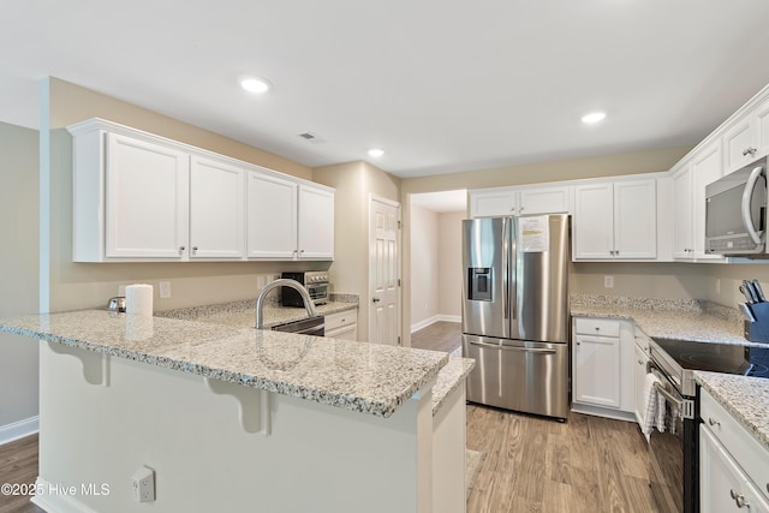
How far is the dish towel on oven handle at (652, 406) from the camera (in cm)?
188.1
